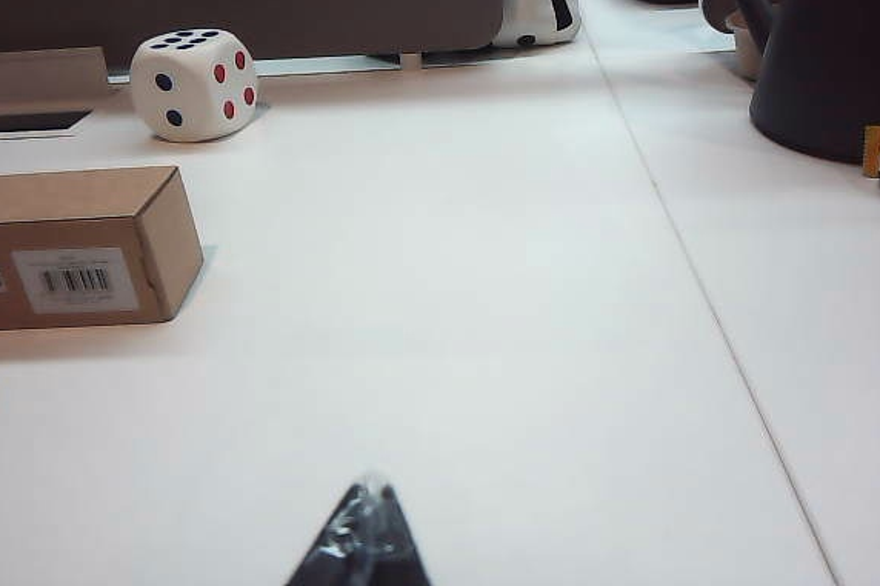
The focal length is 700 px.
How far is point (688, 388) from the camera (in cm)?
31.6
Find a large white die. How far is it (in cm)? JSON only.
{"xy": [193, 79], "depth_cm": 59.0}
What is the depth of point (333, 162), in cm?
56.4
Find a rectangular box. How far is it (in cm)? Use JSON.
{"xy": [74, 248], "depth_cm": 36.9}
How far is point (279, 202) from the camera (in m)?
0.510
